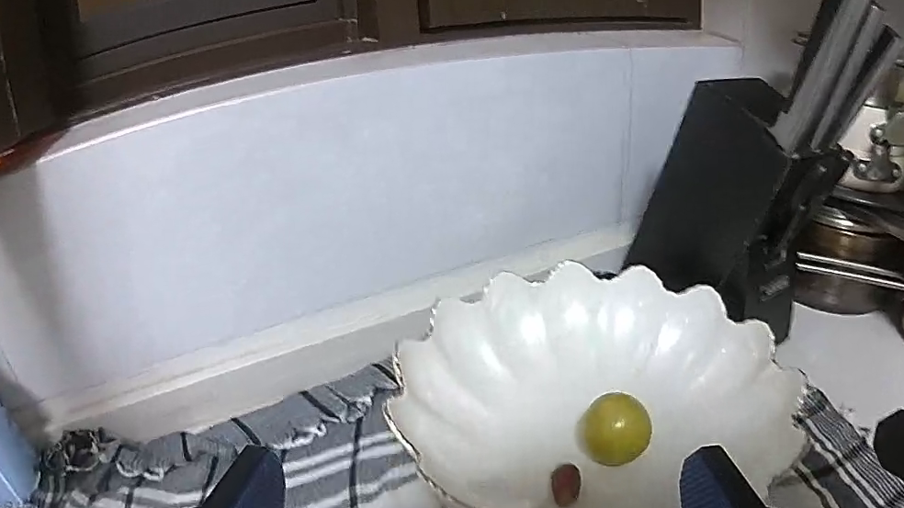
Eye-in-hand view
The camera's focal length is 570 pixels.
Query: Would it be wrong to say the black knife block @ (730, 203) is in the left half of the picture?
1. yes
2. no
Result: 1. yes
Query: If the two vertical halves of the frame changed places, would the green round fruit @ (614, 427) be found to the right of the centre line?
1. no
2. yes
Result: 1. no
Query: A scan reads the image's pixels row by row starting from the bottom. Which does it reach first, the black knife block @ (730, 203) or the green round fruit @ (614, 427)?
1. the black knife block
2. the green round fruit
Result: 2. the green round fruit
